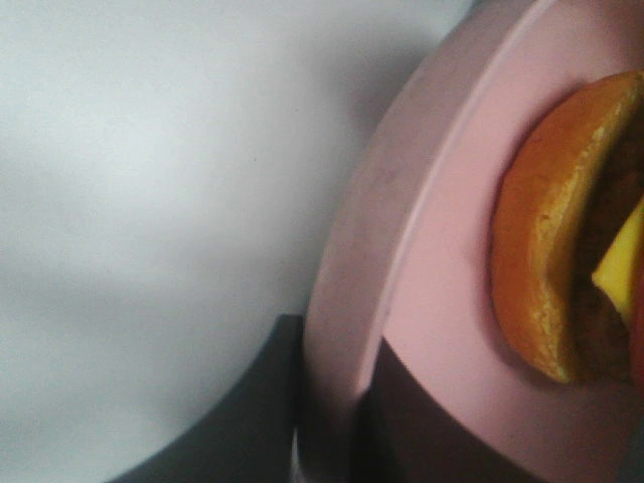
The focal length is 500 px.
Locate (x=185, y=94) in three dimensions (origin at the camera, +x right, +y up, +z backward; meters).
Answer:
(-0.042, 0.040, -0.156)

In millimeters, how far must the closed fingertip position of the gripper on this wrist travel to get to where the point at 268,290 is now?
78

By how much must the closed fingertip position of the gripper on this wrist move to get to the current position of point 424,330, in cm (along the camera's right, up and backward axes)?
(2.8, 0.2, -1.9)

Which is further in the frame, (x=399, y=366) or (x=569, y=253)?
(x=569, y=253)

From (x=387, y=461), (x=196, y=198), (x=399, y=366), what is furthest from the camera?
(x=196, y=198)

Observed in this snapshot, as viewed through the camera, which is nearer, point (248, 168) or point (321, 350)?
point (321, 350)

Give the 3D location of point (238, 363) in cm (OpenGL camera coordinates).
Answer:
(-3.3, -5.5, -19.8)

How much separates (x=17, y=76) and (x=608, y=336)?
0.536 ft

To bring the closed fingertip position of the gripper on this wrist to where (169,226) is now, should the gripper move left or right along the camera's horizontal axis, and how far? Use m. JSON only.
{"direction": "left", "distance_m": 0.049}

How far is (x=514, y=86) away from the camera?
0.443ft

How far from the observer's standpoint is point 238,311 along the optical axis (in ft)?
0.62

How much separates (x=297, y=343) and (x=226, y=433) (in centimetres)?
3.3

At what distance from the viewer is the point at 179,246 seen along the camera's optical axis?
165 millimetres

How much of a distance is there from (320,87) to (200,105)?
0.05m

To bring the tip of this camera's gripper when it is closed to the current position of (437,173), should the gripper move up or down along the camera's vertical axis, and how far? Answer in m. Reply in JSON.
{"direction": "up", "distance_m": 0.039}

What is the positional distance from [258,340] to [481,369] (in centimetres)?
8.8

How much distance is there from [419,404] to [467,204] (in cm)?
7.2

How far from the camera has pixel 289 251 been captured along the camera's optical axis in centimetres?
19.6

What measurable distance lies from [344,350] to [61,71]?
0.349ft

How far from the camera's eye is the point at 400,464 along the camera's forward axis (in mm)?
66

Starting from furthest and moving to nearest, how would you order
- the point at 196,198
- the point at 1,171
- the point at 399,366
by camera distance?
the point at 196,198 → the point at 1,171 → the point at 399,366

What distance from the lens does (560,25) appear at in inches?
5.10

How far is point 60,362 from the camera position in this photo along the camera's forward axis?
154 millimetres

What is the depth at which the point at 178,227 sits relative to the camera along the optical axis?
0.16 metres

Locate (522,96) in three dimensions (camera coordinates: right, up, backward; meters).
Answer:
(0.055, 0.035, -0.139)

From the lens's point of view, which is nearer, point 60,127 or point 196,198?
point 60,127

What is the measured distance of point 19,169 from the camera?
13.2 cm
